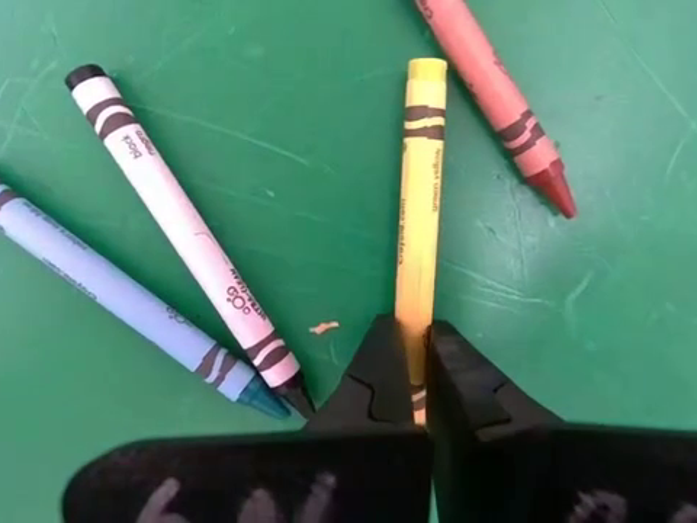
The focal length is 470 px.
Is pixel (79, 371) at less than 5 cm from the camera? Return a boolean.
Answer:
False
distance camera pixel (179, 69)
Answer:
Approx. 10.0 cm.
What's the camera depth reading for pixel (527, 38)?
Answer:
Approx. 9.6 cm.
